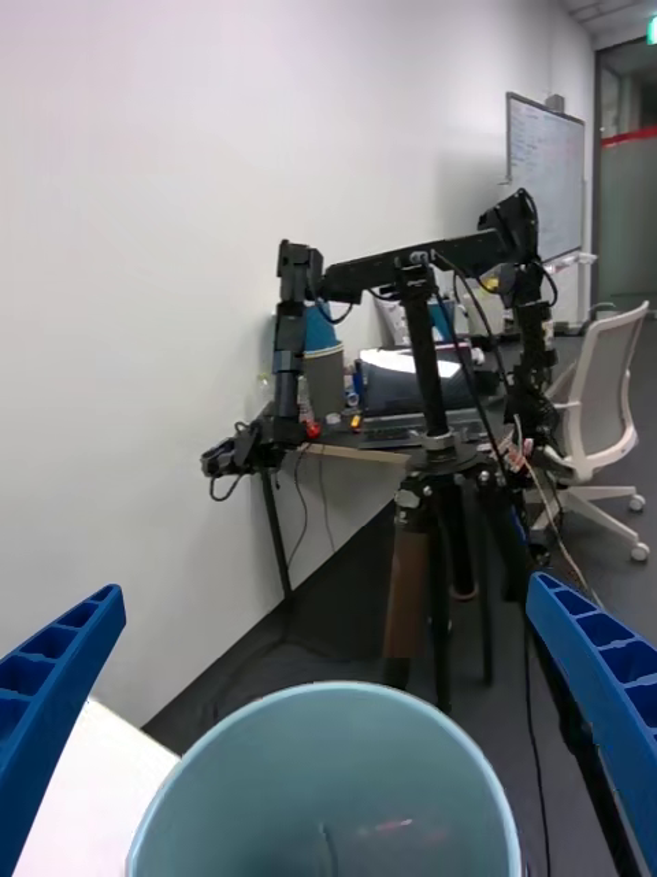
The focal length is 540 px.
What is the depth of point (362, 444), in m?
1.576
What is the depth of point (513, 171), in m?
2.845
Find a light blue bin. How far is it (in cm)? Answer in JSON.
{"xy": [327, 777], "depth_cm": 30.4}
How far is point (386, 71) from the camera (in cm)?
226.2
